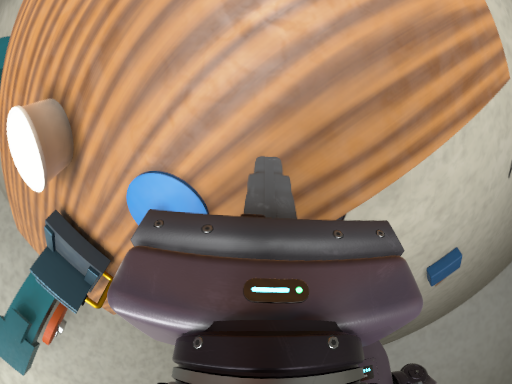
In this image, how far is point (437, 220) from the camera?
135.9 centimetres

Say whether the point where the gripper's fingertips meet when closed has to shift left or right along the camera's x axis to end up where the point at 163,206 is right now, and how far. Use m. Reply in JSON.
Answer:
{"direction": "left", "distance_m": 0.163}

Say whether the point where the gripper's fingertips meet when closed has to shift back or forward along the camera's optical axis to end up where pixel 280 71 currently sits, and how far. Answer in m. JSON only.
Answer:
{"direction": "forward", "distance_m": 0.034}

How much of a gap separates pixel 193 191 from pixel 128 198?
13.5 centimetres

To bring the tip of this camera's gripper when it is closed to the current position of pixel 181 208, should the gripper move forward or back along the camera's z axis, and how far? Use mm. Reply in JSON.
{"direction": "forward", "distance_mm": 140}

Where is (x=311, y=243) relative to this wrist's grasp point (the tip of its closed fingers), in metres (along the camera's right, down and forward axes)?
(0.010, 0.039, -0.094)

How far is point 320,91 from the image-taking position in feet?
0.672

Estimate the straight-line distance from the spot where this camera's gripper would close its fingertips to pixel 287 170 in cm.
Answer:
10.9

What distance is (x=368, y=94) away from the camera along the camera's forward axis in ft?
0.649

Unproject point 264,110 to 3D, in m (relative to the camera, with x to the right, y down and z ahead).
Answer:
(0.010, -0.098, 0.224)

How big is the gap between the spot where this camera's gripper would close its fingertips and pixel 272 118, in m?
0.096

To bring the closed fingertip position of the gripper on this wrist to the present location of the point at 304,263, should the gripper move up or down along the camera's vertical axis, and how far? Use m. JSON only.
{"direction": "down", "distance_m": 0.044}

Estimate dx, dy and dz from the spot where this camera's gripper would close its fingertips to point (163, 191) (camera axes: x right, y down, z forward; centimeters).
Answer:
(-15.5, 2.0, 12.5)

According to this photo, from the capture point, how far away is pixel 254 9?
156mm

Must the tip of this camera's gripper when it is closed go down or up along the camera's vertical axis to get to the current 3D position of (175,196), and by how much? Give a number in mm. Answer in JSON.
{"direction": "down", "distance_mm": 27}

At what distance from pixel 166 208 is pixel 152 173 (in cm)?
6.4

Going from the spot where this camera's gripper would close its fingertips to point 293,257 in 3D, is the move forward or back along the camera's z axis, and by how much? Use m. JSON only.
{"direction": "back", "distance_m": 0.099}

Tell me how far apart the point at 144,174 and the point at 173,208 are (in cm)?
7.3

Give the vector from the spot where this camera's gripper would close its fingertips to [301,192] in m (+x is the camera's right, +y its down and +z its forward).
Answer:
(0.057, 0.021, 0.121)

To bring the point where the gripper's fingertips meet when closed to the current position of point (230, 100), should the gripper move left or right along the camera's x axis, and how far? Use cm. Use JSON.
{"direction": "left", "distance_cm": 4.0}
